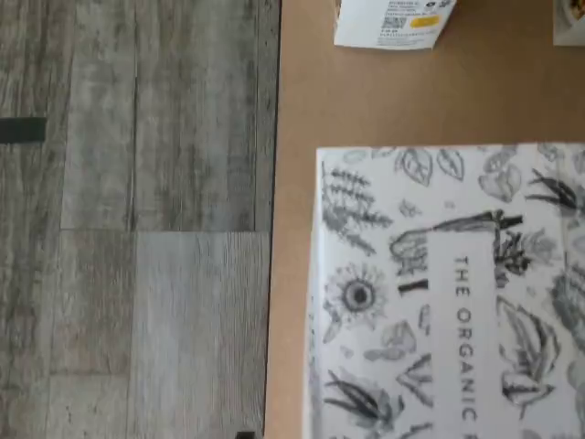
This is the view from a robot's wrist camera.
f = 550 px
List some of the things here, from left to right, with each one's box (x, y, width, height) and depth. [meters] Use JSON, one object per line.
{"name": "black tape strip", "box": [0, 117, 47, 27], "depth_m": 0.396}
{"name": "white patterned box", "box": [303, 144, 282, 295], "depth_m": 0.122}
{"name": "white carton", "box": [335, 0, 121, 50], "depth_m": 0.292}

